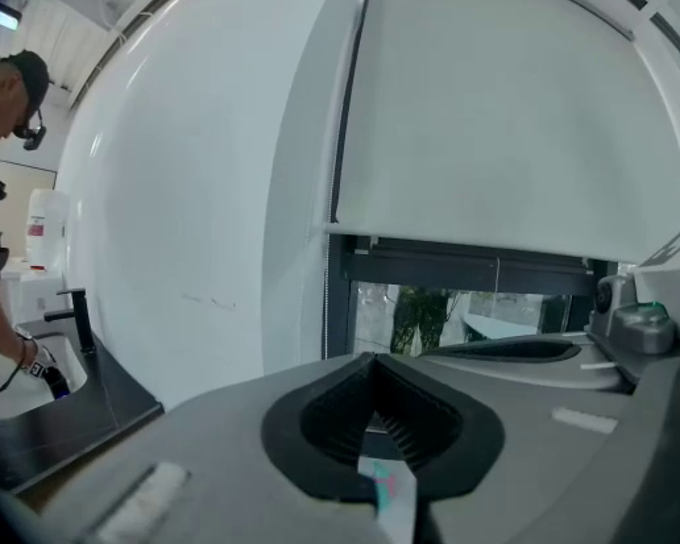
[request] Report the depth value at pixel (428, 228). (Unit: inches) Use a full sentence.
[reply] The z-distance from the camera to pixel (428, 228) is 13.5 in.
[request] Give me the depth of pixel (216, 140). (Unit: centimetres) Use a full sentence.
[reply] In camera coordinates, pixel (216, 140) has a depth of 22.8 cm.
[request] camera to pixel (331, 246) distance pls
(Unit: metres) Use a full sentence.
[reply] The camera sees pixel (331, 246) at a depth of 0.428 m.
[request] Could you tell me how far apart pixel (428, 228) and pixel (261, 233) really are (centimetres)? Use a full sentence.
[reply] Pixel (428, 228) and pixel (261, 233) are 28.7 cm apart.
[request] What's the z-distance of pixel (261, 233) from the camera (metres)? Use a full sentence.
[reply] The distance from the camera to pixel (261, 233) is 0.218 m.
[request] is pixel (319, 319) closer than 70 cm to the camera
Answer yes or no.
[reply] Yes.
